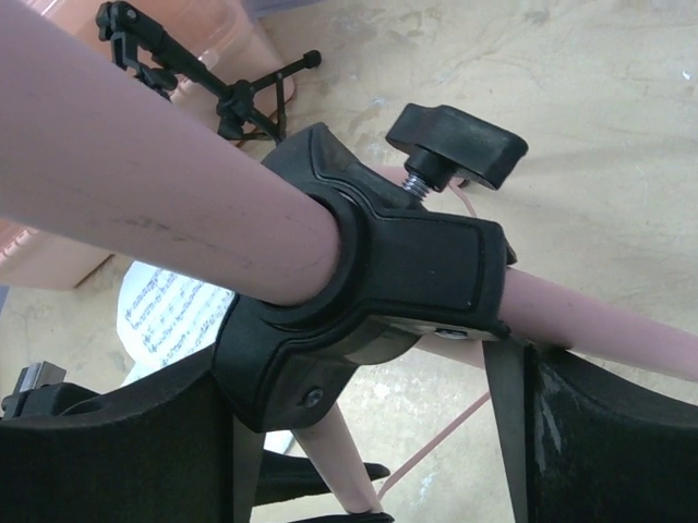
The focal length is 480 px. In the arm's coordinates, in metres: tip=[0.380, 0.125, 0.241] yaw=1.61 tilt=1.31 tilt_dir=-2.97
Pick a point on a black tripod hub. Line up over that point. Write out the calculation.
Black tripod hub: at (374, 272)
Spot straight below the gripper: (382, 317)
Offset right in the image ~ 0.027 m
Offset up in the image ~ -0.007 m, after correcting for the viewing angle (in raw pixels, the point is above the landing spot)
Image right, in the arm's axes = (cos(yaw), sin(yaw)) = (cos(1.61), sin(1.61)) = (-0.039, 0.999)
Image up, in the arm's axes = (-sin(yaw), cos(yaw)) = (-0.999, -0.039)
Move = offset right * image right + offset up * image up = 0.027 * (-0.039, 0.999) + (-0.007) * (-0.999, -0.039) = (0.006, 0.027) m
New position = tip + move = (0.380, 0.125) + (0.006, 0.027) = (0.386, 0.152) m
Length of the move = sqrt(0.006**2 + 0.027**2) = 0.028 m
Lined up already (within 0.02 m)? 0.028 >= 0.02, so no
